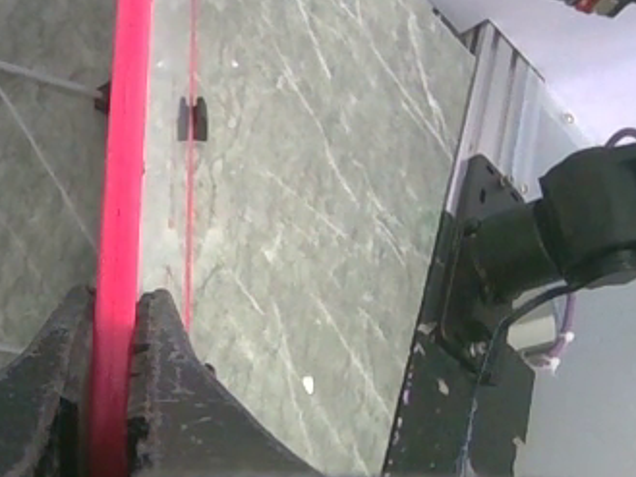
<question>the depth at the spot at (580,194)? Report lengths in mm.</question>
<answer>I'd say 600 mm.</answer>
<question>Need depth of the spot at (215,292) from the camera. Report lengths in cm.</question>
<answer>It's 48.1 cm away.</answer>
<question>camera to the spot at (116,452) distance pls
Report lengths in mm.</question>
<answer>About 99 mm from the camera.</answer>
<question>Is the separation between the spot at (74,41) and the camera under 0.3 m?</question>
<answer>No</answer>
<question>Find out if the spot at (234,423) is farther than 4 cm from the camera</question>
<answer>Yes</answer>
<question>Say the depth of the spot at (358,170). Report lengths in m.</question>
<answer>The camera is 0.625 m from the spot at (358,170).</answer>
